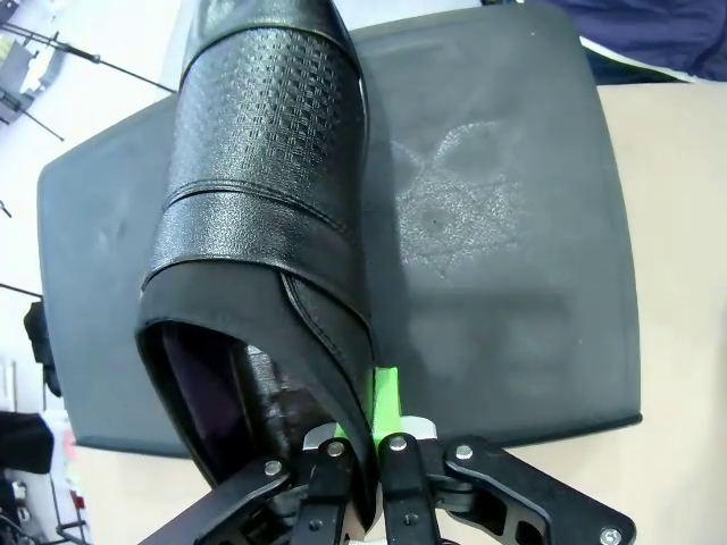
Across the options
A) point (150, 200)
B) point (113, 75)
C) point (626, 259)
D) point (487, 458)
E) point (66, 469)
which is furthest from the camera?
point (113, 75)

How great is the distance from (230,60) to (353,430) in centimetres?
11.7

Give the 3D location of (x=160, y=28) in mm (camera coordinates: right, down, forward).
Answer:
(-1221, -1479, 1891)

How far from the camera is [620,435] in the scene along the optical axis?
0.239m

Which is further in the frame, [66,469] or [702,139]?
[66,469]

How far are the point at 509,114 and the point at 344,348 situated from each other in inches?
6.37

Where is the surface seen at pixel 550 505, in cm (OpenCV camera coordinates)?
(4.1, 5.0, 7.6)

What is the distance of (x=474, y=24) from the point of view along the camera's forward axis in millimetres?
199

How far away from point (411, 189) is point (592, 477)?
0.232 meters

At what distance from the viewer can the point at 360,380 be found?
111mm

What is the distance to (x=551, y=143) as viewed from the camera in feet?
0.639

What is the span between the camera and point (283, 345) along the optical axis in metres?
0.093

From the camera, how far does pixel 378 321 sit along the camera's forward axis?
0.221 metres

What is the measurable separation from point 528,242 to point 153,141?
0.246m

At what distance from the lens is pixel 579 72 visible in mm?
188

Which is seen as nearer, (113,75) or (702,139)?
(702,139)

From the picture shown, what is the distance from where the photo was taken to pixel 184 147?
110 millimetres

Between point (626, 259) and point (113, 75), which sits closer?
point (626, 259)

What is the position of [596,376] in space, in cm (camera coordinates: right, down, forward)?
(12.3, 5.2, 19.5)

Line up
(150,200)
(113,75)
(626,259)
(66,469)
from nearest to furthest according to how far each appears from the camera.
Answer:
(626,259), (150,200), (66,469), (113,75)

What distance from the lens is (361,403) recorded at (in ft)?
0.360

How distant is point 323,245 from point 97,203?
0.251 meters

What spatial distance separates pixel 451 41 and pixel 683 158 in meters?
0.225
